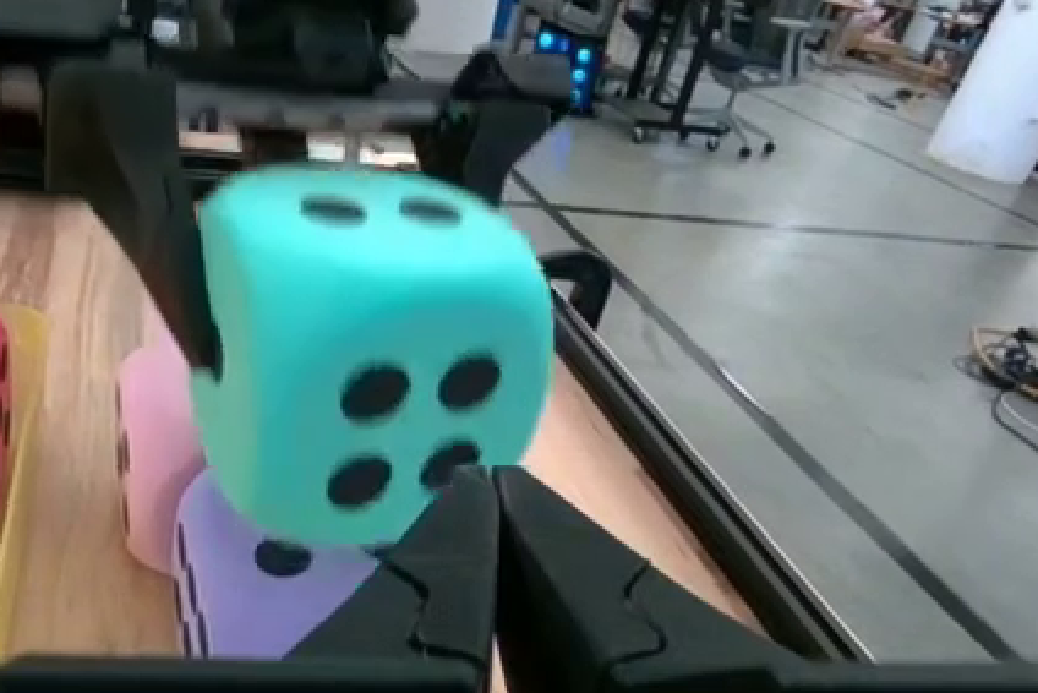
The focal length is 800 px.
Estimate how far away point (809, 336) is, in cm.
270.4
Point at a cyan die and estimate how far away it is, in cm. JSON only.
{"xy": [378, 292], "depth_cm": 17.1}
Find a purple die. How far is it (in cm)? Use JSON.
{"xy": [263, 586], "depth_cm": 22.7}
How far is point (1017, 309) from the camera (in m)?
3.28
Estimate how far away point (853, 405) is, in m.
2.36
